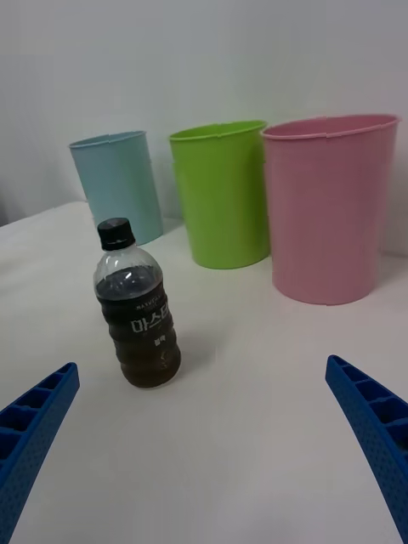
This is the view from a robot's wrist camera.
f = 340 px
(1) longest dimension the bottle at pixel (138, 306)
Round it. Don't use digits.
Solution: Seven inches
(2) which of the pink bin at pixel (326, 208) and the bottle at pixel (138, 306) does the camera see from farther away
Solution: The pink bin
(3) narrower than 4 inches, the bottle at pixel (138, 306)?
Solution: Yes
